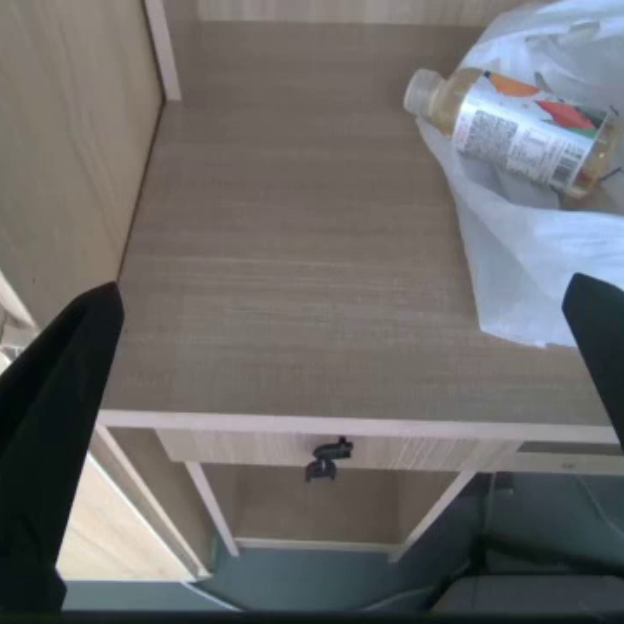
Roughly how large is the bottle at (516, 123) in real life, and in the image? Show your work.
Real size ≈ 17.1 cm
Opposite edges: (411, 80), (609, 162)
Apparent size = √((609 - 411)² + (162 - 80)²) = 214 px
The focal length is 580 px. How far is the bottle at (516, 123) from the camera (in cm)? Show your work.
Distance = focal length × real size / apparent size = 580 × 17.1 / 214 = 46.3 cm
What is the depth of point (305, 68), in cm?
57.2
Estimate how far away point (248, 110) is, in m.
0.54
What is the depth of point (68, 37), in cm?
32.9
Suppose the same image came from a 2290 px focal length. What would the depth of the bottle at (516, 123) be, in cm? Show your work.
Distance = focal length × real size / apparent size = 2290 × 17.1 / 214 = 183.0 cm
